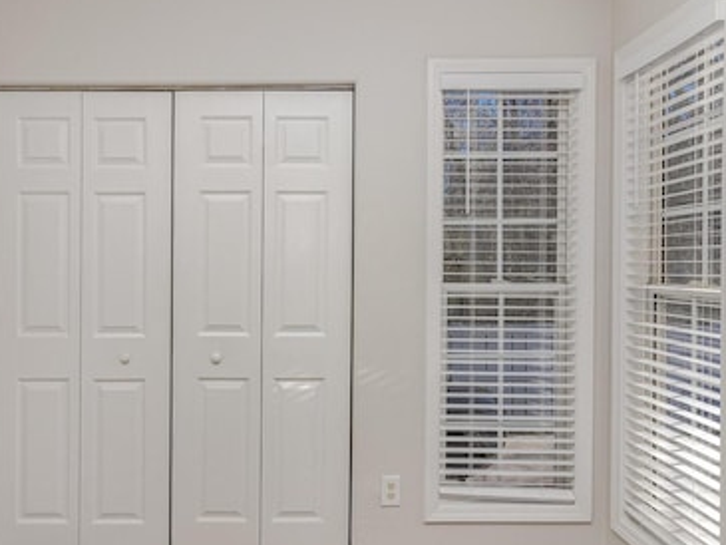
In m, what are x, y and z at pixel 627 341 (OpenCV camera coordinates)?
(1.05, 0.28, 3.40)

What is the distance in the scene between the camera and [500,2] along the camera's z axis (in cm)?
366

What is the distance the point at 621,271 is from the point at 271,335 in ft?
4.82

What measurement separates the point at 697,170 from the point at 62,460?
2.77 metres

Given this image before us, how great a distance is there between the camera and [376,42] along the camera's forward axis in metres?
3.64

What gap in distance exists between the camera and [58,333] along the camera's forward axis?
11.8 feet

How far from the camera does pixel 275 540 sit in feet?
11.8

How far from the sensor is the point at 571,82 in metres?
3.65

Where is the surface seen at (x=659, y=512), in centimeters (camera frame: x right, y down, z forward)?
(107, 87, 305)

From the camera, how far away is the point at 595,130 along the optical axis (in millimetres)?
3633

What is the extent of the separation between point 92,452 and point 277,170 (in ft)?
4.82

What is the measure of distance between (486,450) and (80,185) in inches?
82.2

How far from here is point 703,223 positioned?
9.15 feet

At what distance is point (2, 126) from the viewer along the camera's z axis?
362 cm

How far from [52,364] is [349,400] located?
4.26ft

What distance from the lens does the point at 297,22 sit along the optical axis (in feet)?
11.9

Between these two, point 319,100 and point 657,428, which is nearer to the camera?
point 657,428

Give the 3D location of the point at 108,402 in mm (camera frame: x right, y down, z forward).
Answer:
(-1110, 568, 3598)

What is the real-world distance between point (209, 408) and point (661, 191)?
6.62ft
